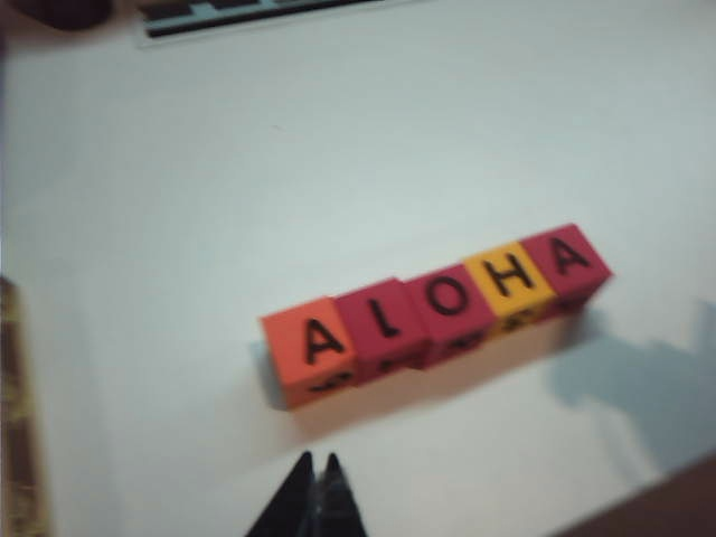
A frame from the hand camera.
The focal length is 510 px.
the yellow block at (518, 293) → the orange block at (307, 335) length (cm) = 15
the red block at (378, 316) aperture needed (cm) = 5
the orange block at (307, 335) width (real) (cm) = 5
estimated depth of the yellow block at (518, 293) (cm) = 37
